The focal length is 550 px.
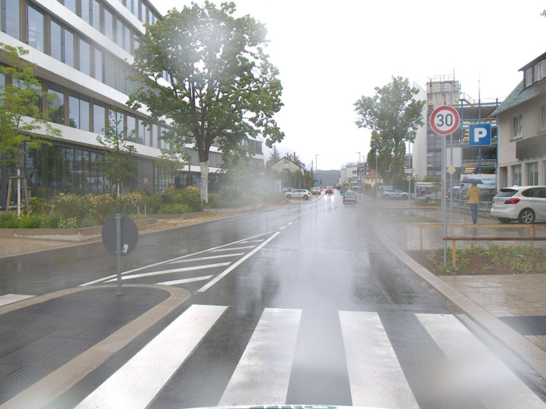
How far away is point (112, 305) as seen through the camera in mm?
6846

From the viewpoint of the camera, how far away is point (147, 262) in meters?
11.1

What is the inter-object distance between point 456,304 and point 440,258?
431 cm

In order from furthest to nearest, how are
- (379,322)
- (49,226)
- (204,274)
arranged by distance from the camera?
(49,226) → (204,274) → (379,322)

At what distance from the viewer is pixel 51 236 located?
1597 centimetres

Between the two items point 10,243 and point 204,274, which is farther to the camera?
point 10,243

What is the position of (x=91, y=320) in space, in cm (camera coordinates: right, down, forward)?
(-201, 123, 609)

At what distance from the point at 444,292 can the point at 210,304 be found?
380 centimetres

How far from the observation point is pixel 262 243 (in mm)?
15521

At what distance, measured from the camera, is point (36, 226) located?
1601 centimetres

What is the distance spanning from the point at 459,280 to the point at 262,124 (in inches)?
1211

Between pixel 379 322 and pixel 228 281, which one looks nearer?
pixel 379 322

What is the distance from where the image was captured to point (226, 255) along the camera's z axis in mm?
12573

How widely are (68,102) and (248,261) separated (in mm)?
39397

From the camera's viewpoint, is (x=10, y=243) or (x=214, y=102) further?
(x=214, y=102)

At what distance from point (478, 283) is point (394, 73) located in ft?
15.4

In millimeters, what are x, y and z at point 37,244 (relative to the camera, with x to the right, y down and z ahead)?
(-5986, 978, 13902)

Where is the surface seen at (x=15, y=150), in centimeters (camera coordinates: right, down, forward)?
(-945, -189, 2010)

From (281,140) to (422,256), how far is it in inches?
1145

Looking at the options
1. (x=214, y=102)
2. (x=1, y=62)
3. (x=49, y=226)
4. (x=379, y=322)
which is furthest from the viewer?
(x=214, y=102)

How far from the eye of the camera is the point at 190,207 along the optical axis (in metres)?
29.7

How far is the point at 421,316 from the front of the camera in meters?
6.74

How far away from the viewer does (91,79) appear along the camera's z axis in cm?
4671
